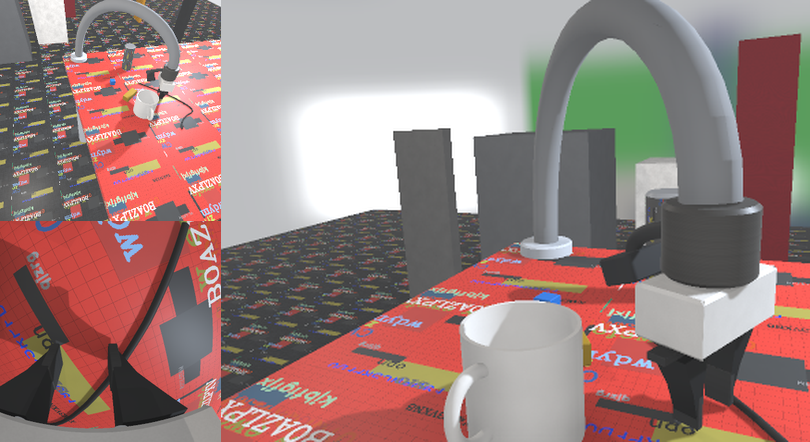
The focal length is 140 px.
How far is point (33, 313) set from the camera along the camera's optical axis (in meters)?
0.089

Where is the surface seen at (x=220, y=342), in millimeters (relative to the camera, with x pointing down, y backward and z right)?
(18, -127, 130)

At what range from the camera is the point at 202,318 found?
0.108m

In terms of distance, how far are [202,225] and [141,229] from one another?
0.190 feet

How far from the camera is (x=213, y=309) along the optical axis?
4.17 inches

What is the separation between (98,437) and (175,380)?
0.137m

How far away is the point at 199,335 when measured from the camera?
116 mm

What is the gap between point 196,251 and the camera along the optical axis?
81 mm

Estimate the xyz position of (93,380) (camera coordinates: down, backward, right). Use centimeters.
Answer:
(4.7, -12.4, -1.5)

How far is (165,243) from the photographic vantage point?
77mm

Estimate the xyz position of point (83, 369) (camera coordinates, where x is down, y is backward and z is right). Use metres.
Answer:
(0.033, -0.116, -0.023)

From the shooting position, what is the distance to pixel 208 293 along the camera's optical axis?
0.098 m

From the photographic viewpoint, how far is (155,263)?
0.274 ft

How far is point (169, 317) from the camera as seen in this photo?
0.338 feet
